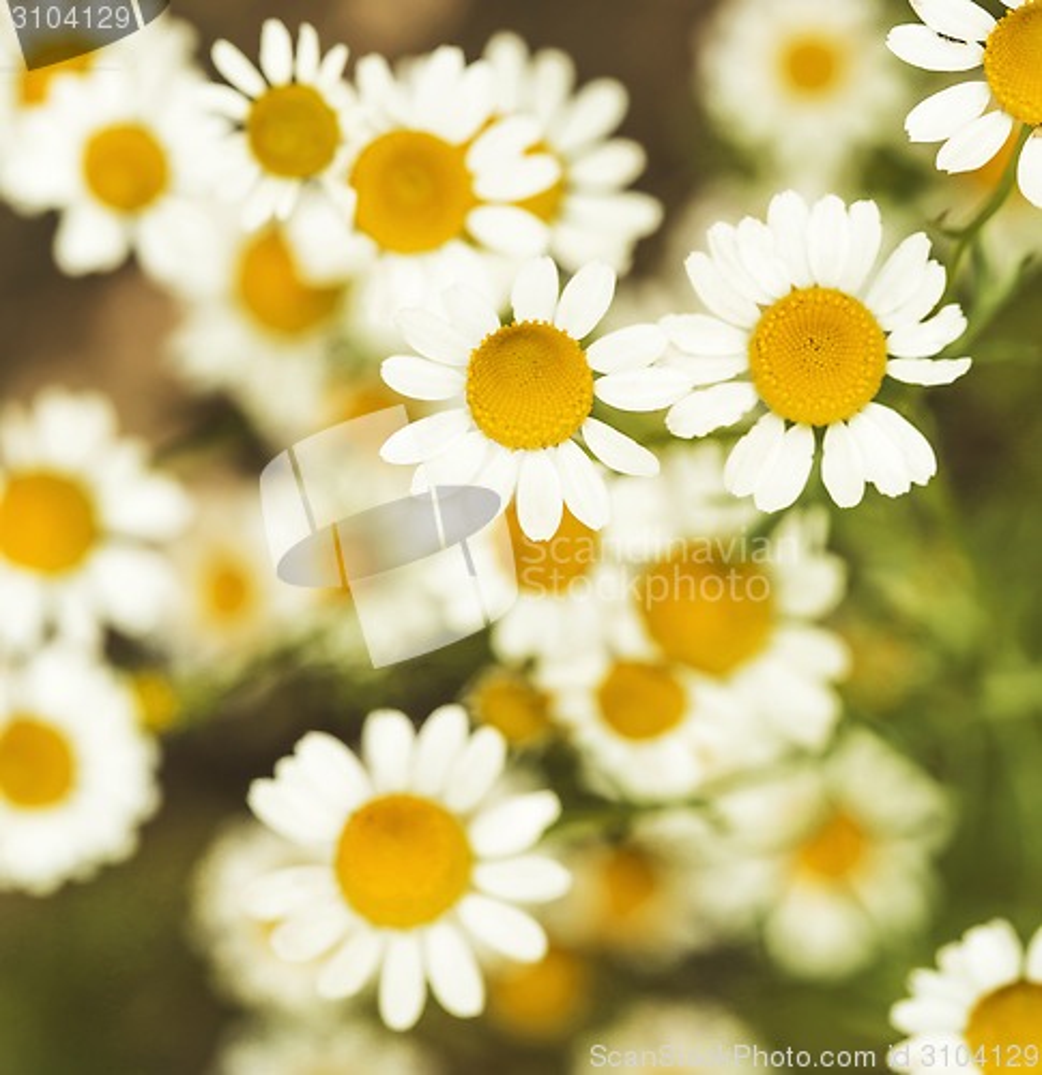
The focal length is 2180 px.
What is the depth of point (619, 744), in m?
0.17
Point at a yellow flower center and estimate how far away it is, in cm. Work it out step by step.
Location: (707, 609)
Endpoints: (639, 583), (770, 633)
Apparent size = √((770 - 639)² + (633 - 583)²) = 140 px
Actual size ≈ 1.0 cm
Depth = focal length × actual size / apparent size = 2180 × 1.0 / 140 = 15.6 cm
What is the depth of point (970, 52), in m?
0.13
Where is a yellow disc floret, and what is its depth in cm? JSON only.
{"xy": [817, 355], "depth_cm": 13.1}
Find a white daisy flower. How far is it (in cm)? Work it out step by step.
Location: (804, 351)
Endpoints: (675, 433), (929, 256)
Apparent size = √((929 - 675)² + (433 - 256)²) = 310 px
Actual size ≈ 1.9 cm
Depth = focal length × actual size / apparent size = 2180 × 1.9 / 310 = 13.4 cm
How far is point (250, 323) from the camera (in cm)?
19.7
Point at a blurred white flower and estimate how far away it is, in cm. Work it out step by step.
Location: (407, 861)
Endpoints: (364, 727), (462, 1015)
Apparent size = √((462 - 364)² + (1015 - 727)²) = 304 px
Actual size ≈ 2.1 cm
Depth = focal length × actual size / apparent size = 2180 × 2.1 / 304 = 15.1 cm
